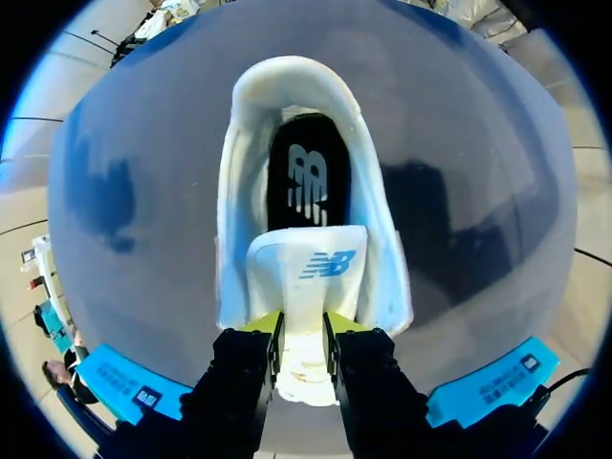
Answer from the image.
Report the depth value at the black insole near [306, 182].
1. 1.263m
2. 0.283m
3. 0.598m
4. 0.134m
4
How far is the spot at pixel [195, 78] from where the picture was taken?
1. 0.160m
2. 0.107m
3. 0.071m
1
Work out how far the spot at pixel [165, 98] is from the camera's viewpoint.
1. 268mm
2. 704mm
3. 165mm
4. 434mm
3
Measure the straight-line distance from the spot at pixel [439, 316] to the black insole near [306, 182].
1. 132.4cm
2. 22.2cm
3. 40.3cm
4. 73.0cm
2
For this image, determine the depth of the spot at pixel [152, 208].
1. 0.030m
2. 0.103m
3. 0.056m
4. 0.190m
4
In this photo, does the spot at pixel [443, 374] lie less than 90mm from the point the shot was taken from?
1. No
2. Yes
1
